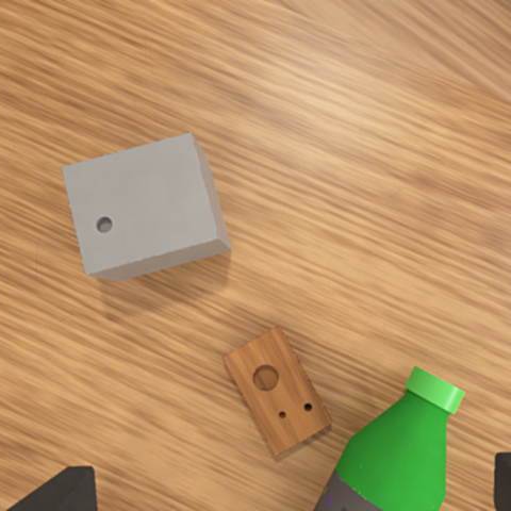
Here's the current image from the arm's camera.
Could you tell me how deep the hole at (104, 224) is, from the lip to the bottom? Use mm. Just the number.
5
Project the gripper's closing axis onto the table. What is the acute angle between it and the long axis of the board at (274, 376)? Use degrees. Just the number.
62
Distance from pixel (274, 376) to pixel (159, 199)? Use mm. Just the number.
124
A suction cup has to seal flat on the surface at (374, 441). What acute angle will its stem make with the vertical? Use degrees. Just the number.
57
